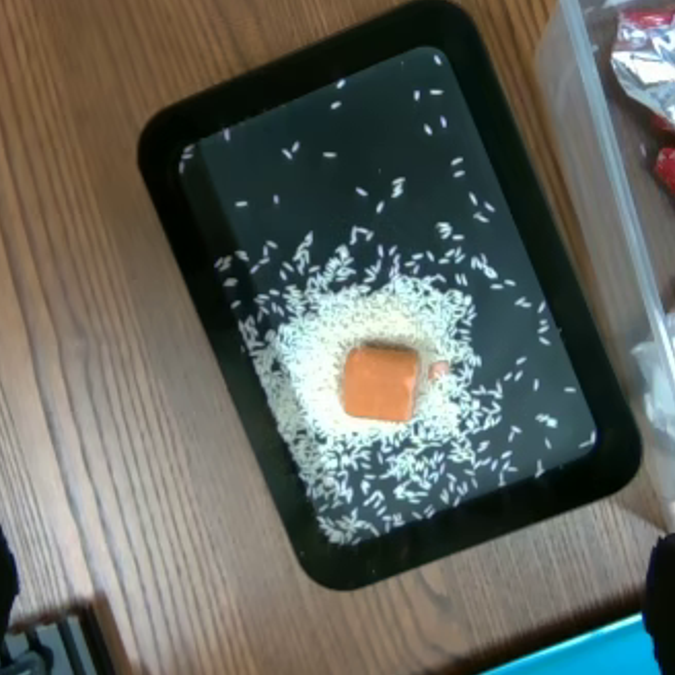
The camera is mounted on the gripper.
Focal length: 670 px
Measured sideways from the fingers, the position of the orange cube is 1.0 in to the right.
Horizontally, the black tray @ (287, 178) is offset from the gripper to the left.
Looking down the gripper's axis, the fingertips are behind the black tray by 12.1 in.
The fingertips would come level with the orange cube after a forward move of 9.3 in.
